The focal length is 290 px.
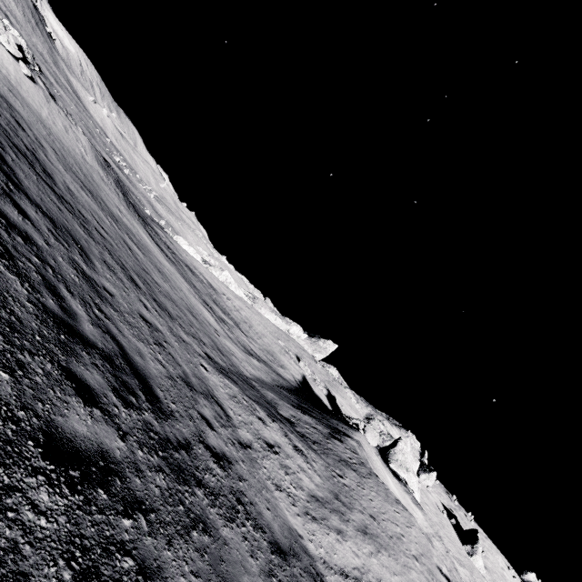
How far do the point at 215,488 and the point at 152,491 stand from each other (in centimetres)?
202

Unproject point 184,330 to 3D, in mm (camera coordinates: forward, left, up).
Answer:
(11305, 4151, -1537)

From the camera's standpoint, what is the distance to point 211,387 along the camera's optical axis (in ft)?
31.0

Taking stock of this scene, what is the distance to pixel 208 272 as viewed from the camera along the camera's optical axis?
36.3 m

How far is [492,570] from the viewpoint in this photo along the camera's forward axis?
127 ft

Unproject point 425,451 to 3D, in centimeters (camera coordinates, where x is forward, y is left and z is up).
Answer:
(4628, -2133, -2553)

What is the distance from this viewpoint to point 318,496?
32.5 ft

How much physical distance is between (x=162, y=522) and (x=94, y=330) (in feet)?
10.3

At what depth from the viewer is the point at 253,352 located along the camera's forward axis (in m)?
24.7

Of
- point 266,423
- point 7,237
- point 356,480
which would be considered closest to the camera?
point 7,237

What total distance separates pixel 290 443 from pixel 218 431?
16.2ft

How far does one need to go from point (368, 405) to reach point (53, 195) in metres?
51.1

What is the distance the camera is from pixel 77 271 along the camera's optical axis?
603 centimetres

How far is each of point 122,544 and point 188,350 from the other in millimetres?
7716

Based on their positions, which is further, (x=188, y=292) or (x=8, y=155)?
(x=188, y=292)

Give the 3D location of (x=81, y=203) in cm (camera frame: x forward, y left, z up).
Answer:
(1039, 748, 313)

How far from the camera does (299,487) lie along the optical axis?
9.33 m

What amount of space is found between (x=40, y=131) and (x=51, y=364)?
45.7 ft

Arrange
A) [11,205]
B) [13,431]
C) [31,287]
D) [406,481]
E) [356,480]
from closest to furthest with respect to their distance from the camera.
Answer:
[13,431]
[31,287]
[11,205]
[356,480]
[406,481]

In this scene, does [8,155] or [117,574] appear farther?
[8,155]

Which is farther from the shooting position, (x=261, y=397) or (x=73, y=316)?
(x=261, y=397)

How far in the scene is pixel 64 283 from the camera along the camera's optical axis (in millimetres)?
5023

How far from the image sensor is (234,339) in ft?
70.1
